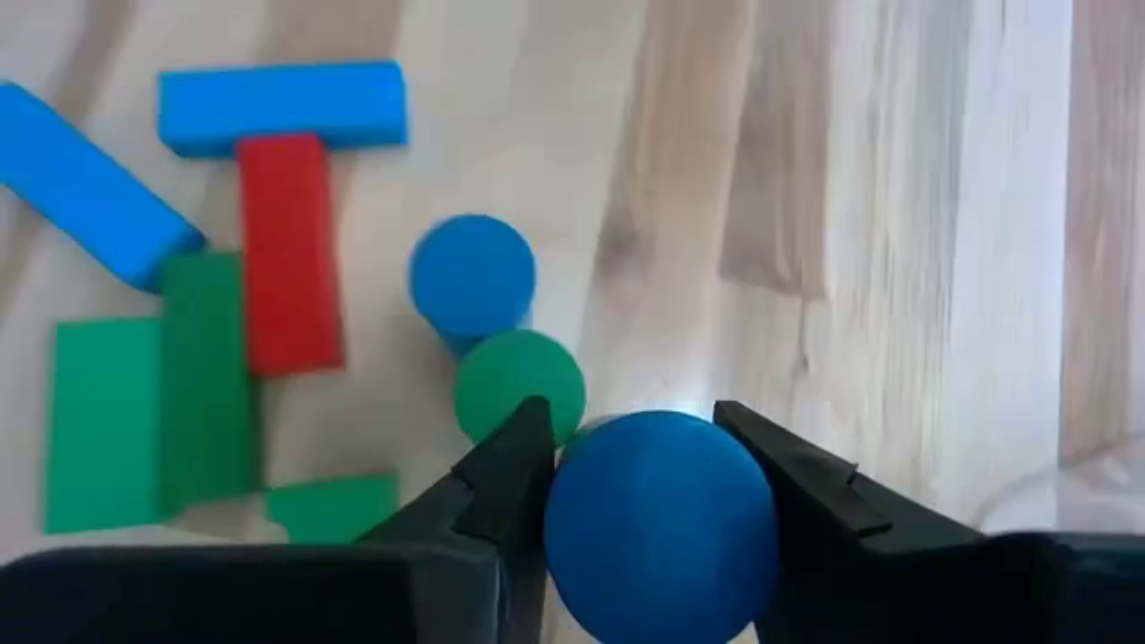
<question>Would cropping away the right half of the photo leave the red bar in it?</question>
<answer>Yes</answer>
<question>Suppose you tipped the photo onto its side so its top edge faced right. Which of the green block at pixel (328, 510) or the red bar would sit nearer the right edge?</question>
<answer>The red bar</answer>
<question>In a photo editor, should I drag the blue cylinder at pixel (662, 539) right or left to bring it horizontally closer to the red bar?</question>
<answer>Left</answer>
<question>Suppose you tipped the photo onto its side so its top edge faced right. Which of the green block at pixel (328, 510) or the red bar would sit nearer the left edge?</question>
<answer>The green block</answer>
<question>If a sonar at the camera pinged, whose echo would come back first, the blue cylinder at pixel (662, 539) or the red bar?</question>
<answer>The blue cylinder</answer>
<question>Someone named the side of the blue cylinder at pixel (662, 539) that the green block at pixel (328, 510) is on and got it wrong. Which side did they name, left or right?</question>
<answer>Right</answer>
